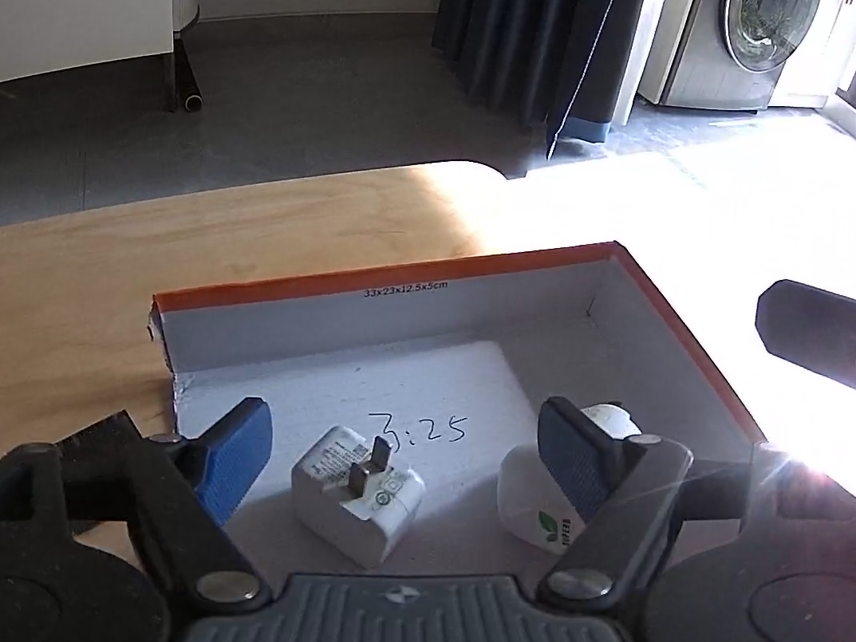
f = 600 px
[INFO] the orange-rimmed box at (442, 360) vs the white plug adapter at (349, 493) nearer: The white plug adapter
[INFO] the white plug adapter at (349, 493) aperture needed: 1.6 inches
